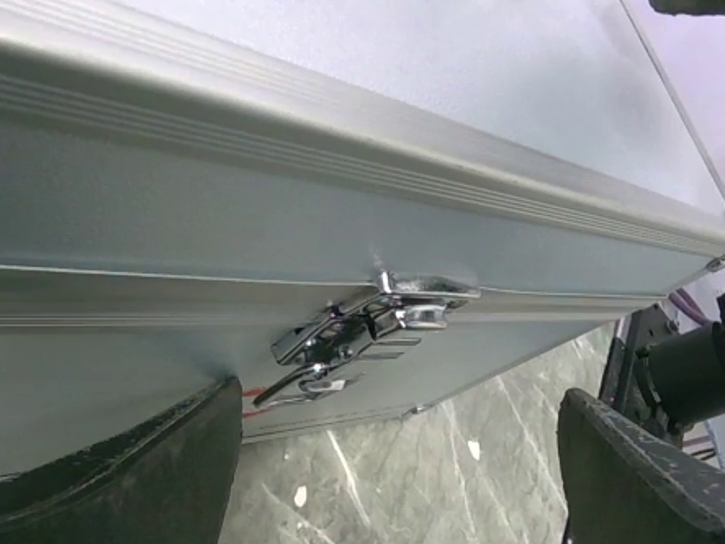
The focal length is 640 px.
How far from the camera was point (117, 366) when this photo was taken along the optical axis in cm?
11.8

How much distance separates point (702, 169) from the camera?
18.7 cm

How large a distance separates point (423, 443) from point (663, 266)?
0.500 ft

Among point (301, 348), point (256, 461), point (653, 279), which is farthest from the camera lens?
point (256, 461)

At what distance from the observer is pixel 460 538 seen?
0.898 ft

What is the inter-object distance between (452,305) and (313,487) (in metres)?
0.14

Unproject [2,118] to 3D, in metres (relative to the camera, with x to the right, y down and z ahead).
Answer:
(-0.031, -0.013, 0.060)

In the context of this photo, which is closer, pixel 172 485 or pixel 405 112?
pixel 405 112

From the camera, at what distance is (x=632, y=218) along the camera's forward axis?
13.1cm

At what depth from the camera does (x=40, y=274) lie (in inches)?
3.26

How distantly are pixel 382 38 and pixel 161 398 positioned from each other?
0.306ft

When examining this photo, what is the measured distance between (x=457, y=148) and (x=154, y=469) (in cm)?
6.8

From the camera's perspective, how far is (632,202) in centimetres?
13.0

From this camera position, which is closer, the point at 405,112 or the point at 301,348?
the point at 405,112

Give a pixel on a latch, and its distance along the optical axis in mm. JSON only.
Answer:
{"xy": [367, 330], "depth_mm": 125}

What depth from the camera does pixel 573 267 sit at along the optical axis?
145 millimetres

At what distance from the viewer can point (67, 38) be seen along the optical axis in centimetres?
5.7

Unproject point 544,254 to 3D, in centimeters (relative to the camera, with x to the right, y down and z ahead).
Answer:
(3.7, -0.3, 12.9)
